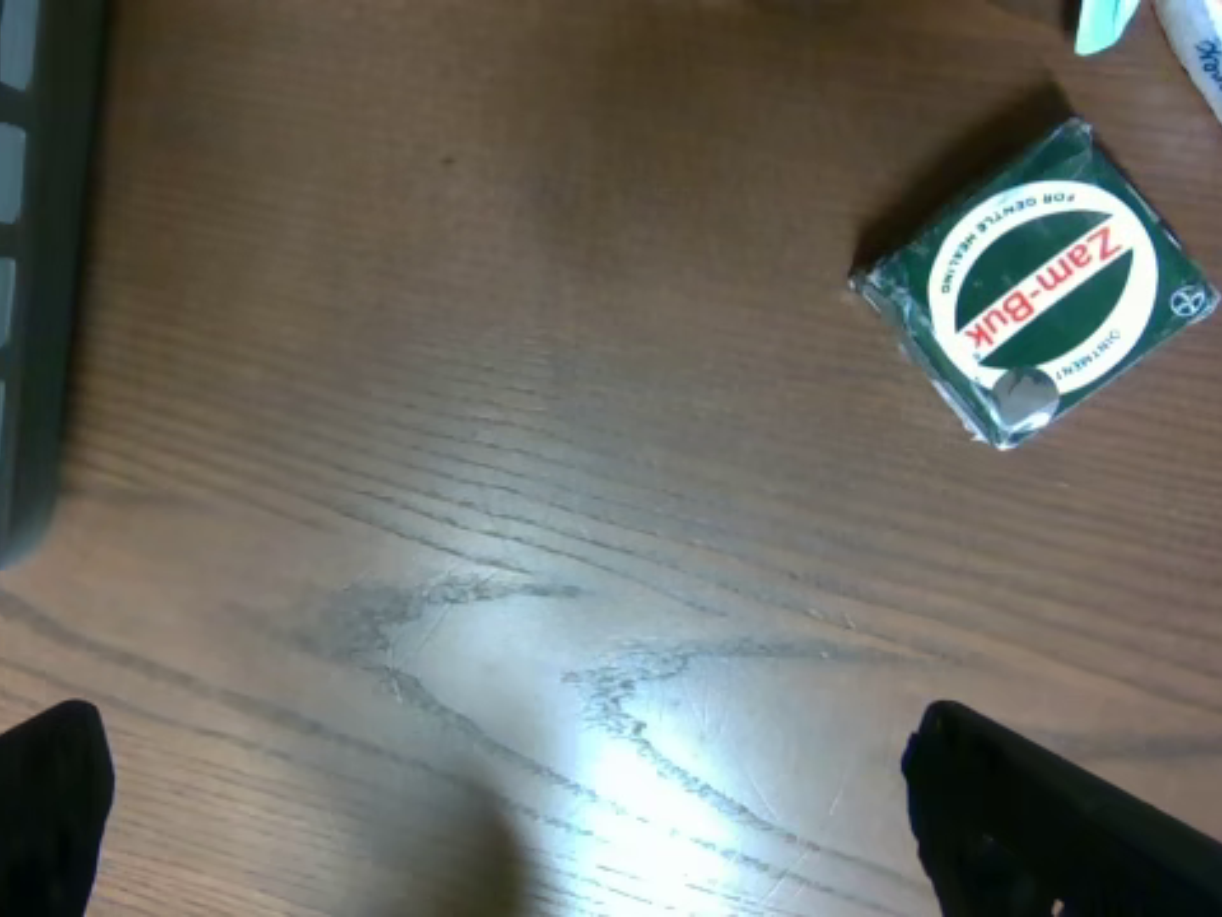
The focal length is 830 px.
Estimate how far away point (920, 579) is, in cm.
25.6
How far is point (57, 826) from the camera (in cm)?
8.6
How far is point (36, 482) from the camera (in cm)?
28.4
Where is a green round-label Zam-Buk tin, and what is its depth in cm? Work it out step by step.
Pixel: (1045, 284)
Endpoints: (971, 198), (1105, 384)
Size in the image = sqrt((1105 - 971)^2 + (384 - 198)^2) = 229 px
Actual size ≈ 6.1 cm
Distance = focal length * actual size / size in the image = 830 * 6.1 / 229 = 22.1 cm
